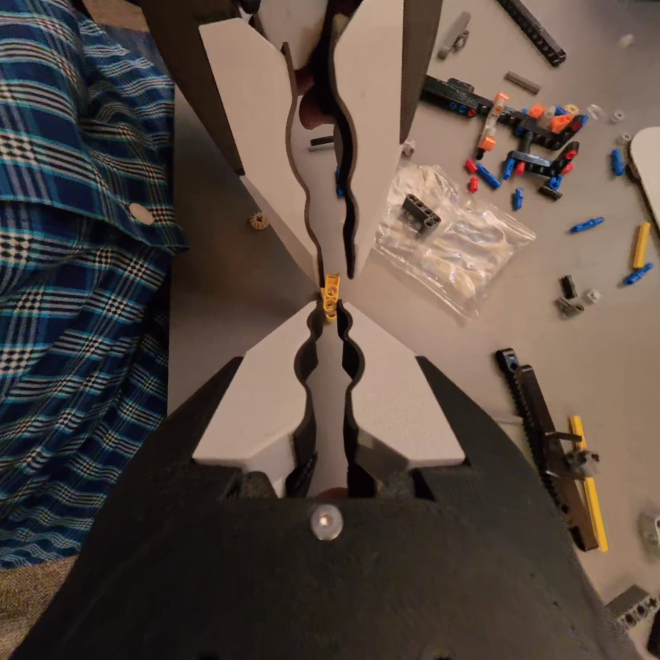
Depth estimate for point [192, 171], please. About 7.9in.
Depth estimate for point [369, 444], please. About 2.7in.
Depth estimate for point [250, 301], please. About 7.1in.
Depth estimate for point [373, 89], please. About 3.9in.
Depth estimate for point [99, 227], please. About 4.1in.
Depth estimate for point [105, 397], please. About 6.4in.
